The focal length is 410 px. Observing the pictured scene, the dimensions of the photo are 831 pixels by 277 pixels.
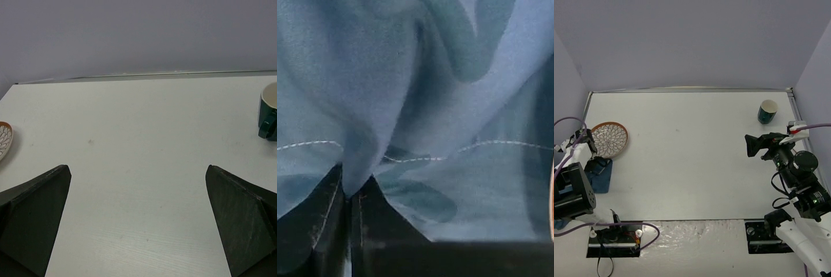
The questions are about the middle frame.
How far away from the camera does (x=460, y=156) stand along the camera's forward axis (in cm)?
14.9

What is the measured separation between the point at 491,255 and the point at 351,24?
0.306ft

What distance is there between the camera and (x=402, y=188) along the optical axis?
0.152 metres

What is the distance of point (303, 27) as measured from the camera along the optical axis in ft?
0.365

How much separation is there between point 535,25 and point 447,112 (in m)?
0.037

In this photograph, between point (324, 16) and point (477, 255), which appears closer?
point (477, 255)

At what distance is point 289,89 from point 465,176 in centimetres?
7.0

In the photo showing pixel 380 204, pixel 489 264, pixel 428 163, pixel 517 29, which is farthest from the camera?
pixel 428 163

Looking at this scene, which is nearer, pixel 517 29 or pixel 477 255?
pixel 477 255

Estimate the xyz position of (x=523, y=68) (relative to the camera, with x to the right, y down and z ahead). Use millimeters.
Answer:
(33, -22, 131)

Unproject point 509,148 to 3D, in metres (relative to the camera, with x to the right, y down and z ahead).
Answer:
(0.033, 0.003, 0.150)

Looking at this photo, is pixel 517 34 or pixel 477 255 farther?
pixel 517 34

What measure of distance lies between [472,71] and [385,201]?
0.154 feet

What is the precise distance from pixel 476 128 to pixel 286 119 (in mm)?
62

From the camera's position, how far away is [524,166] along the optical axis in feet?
0.502

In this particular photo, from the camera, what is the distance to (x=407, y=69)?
12.0cm

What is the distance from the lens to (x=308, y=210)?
9.9 centimetres

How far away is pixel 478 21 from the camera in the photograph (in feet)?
0.394

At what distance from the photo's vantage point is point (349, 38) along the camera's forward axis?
0.116 m

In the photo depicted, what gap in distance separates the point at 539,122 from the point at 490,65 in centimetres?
3.4

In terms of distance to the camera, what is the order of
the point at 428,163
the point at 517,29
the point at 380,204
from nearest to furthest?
the point at 380,204 → the point at 517,29 → the point at 428,163

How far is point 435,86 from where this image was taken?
12.7 cm

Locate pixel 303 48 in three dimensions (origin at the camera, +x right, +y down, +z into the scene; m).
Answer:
(-0.032, -0.025, 0.113)
